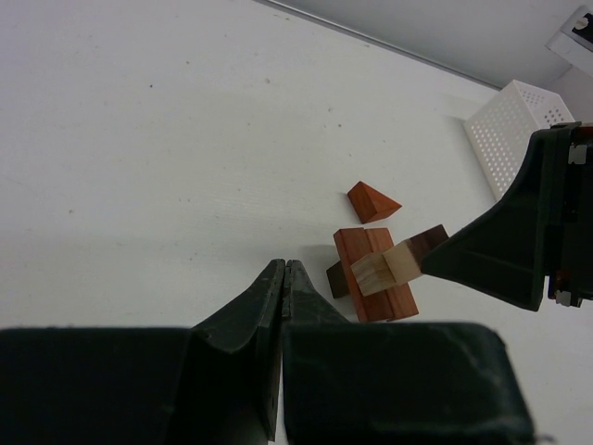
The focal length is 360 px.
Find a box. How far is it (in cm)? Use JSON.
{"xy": [514, 134], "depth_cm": 52.5}
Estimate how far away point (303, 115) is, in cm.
44.3
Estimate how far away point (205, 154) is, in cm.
35.6
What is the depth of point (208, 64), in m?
0.417
